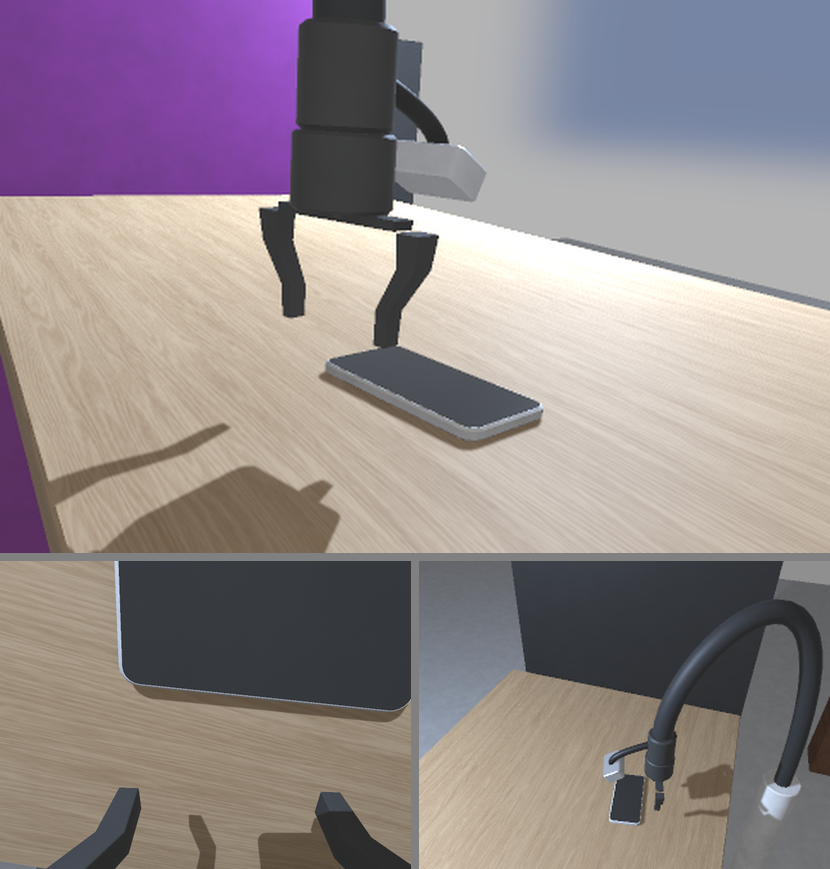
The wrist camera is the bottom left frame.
**Question:** Which object has the greater depth, the phone at pixel (269,630) or the surface at (78,714)?
**Answer:** surface at (78,714)

**Question:** depth from camera for the surface at (335,609)
In cm, please. Just the number.
**Answer:** 11.3

**Question:** Depth estimate for the surface at (355,677), please. In cm, please. Just the number.
**Answer:** 12.8

**Question:** Which of the two, the surface at (305,610) or the surface at (167,767), is further from the camera?
**Answer:** surface at (167,767)

